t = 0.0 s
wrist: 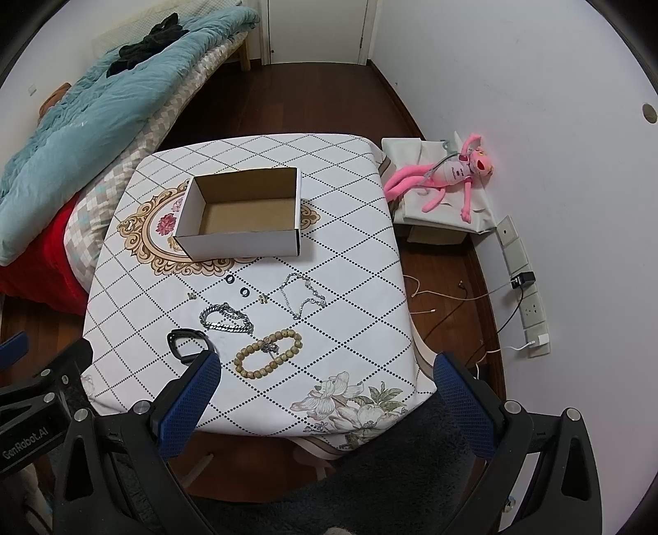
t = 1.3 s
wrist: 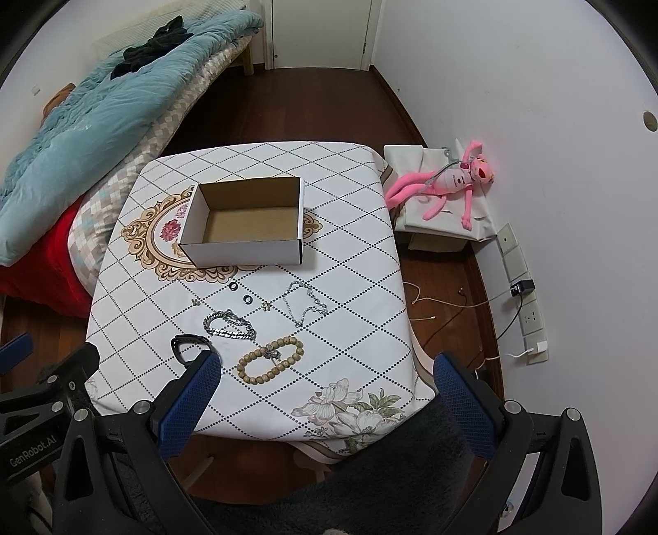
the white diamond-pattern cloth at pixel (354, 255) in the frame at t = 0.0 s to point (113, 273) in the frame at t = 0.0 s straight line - 430 mm.
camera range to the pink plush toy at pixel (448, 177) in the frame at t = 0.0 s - 743 mm.
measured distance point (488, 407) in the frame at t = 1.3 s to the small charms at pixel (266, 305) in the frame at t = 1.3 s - 319 mm.
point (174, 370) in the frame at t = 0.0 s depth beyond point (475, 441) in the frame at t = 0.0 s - 229 mm.
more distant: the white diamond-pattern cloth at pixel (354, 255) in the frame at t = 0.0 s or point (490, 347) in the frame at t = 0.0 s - Point (490, 347) in the frame at t = 0.0 s.
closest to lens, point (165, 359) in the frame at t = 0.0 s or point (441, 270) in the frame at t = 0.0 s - Point (165, 359) in the frame at t = 0.0 s.
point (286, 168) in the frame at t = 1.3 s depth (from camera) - 467 mm.
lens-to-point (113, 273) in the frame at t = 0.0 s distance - 338 mm.
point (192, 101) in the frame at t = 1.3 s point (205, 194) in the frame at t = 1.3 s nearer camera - Point (205, 194) in the frame at t = 1.3 s.
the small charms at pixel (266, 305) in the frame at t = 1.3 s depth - 351 mm.
